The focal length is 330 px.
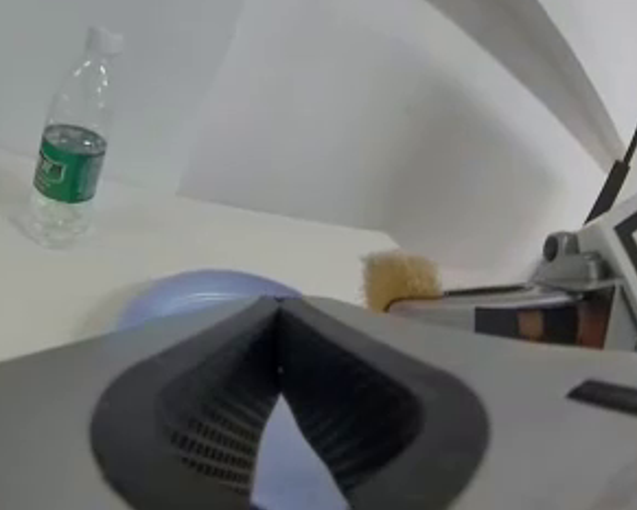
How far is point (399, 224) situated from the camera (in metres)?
1.099

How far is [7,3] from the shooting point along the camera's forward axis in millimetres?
213

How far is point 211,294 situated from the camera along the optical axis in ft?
1.147

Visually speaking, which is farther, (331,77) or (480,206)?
(480,206)

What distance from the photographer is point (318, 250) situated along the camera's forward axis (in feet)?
1.885

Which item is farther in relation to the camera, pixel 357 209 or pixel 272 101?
pixel 357 209

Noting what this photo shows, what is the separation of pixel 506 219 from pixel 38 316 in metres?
1.666

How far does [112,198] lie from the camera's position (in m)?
0.406

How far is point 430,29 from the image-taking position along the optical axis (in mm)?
708

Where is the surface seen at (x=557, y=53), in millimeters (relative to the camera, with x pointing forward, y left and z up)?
(922, -890, 627)

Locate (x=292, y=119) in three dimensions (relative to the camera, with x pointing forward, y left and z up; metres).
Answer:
(0.695, 0.054, 0.301)

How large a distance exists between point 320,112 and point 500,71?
2.232 ft

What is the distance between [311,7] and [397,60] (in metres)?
0.275

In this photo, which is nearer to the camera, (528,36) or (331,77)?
(331,77)

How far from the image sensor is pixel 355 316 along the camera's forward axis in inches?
4.38

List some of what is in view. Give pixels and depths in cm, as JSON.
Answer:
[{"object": "sponge", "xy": [401, 276], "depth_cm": 21.5}, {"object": "plate", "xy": [195, 294], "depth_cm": 33.7}]

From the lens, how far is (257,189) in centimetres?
77.1

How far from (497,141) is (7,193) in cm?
136.3
